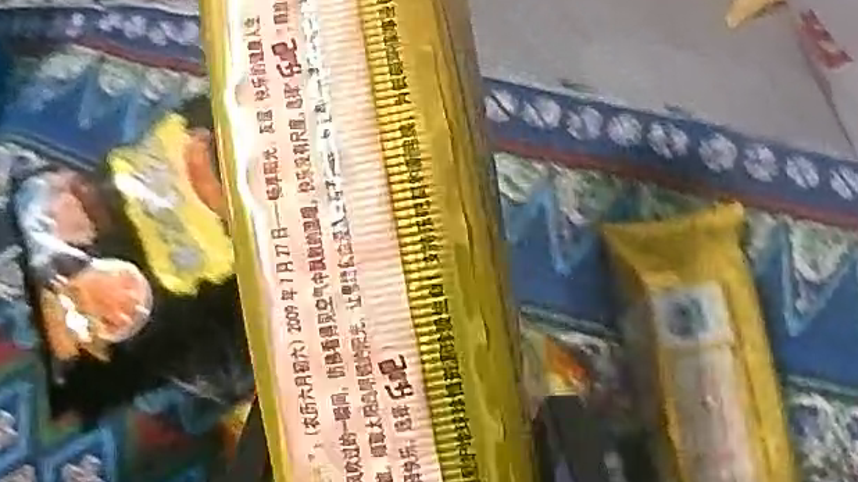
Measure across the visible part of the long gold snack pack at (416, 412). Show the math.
Actual size ≈ 2.8 cm
Edges: (269, 438), (520, 394)
Apparent size = √((520 − 269)² + (438 − 394)²) = 255 px
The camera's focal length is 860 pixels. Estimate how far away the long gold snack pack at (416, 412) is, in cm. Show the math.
Distance from the camera = focal length × actual size / apparent size = 860 × 2.8 / 255 = 9.4 cm
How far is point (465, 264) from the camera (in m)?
0.10
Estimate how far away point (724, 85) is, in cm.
75.6
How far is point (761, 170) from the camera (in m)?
0.25
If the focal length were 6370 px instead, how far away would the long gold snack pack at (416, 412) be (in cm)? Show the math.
Distance from the camera = focal length × actual size / apparent size = 6370 × 2.8 / 255 = 69.9 cm
